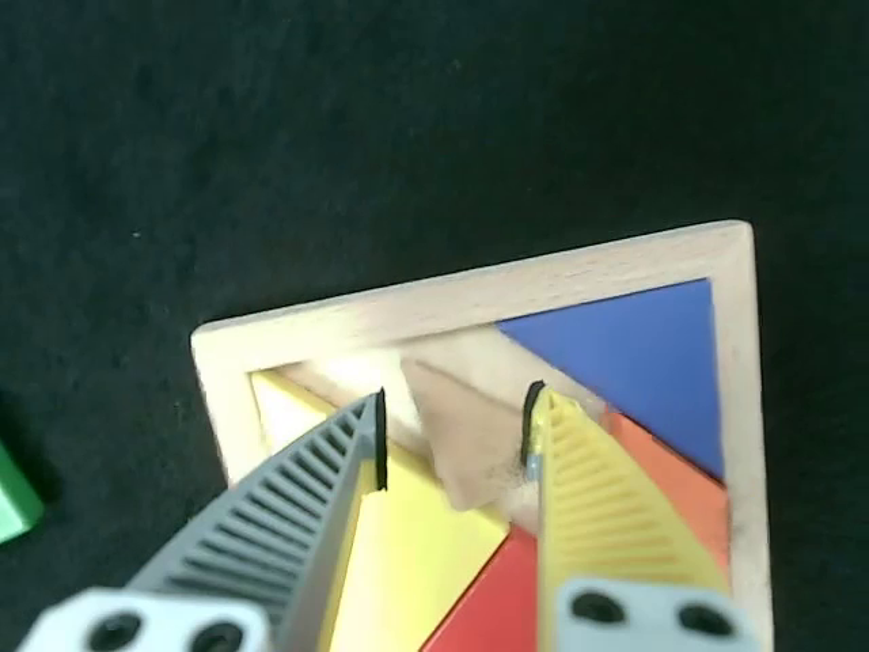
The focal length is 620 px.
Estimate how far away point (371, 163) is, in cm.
12.9
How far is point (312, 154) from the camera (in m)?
0.128
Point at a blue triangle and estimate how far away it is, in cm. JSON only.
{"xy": [641, 349], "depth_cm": 13.9}
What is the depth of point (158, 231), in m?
0.130
